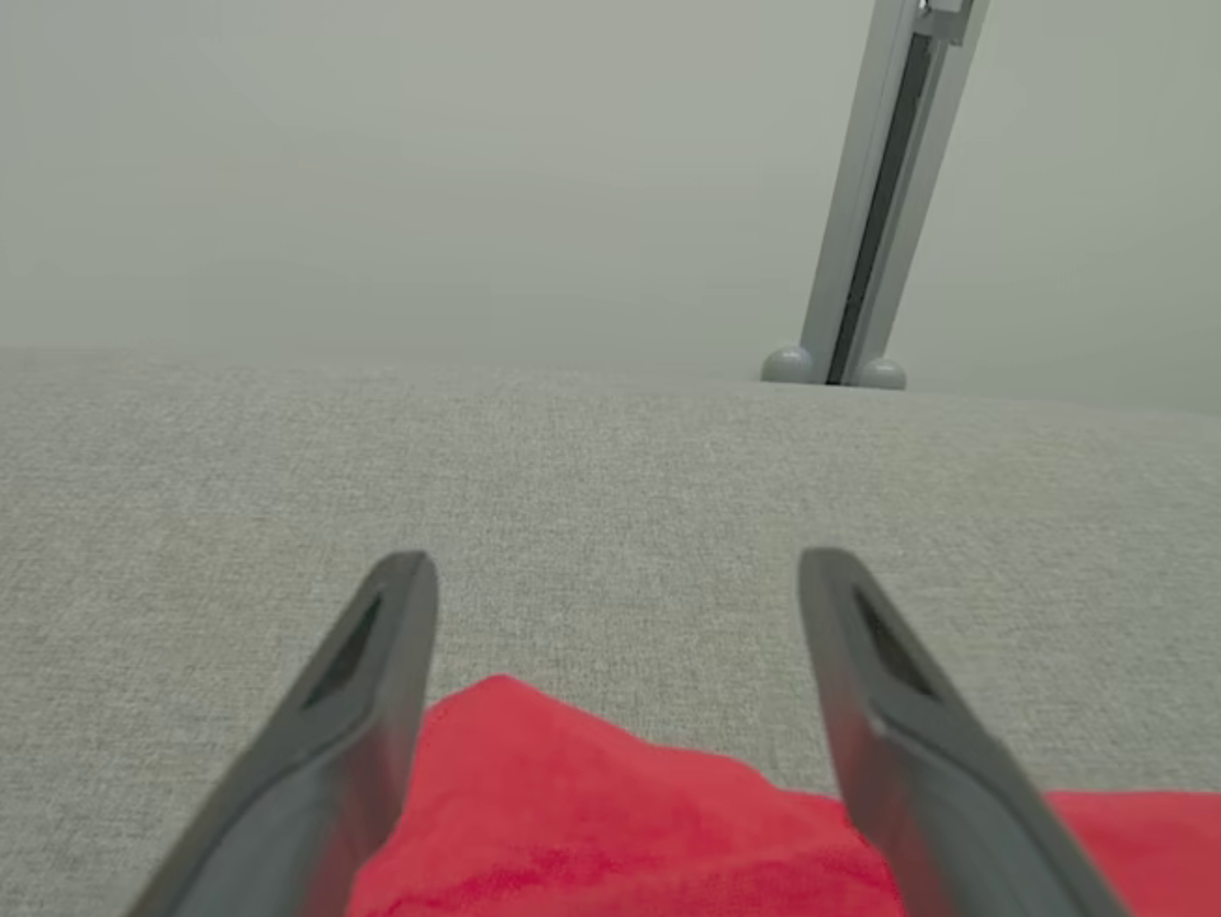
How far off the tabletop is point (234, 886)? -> 4 in
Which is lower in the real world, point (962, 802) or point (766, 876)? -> Point (766, 876)
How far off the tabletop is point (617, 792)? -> 1 in
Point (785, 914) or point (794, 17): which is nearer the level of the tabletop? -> Point (785, 914)
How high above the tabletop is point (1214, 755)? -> 0 in
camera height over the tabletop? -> 6 in
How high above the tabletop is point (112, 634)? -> 0 in
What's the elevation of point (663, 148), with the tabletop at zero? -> 1 in
